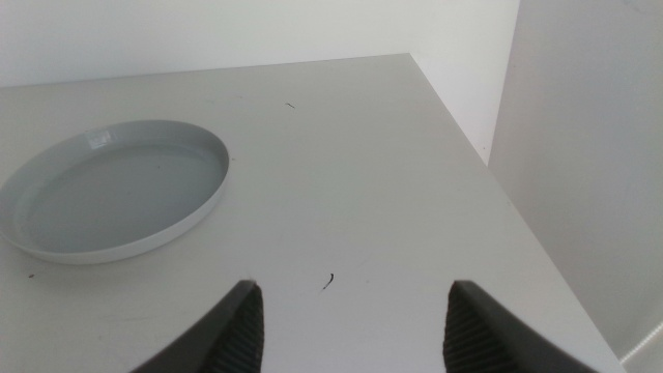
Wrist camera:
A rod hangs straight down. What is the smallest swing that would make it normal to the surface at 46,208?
1 degree
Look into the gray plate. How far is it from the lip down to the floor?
0.017 meters
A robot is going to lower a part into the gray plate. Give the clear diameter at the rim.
0.176 meters
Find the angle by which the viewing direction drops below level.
38 degrees
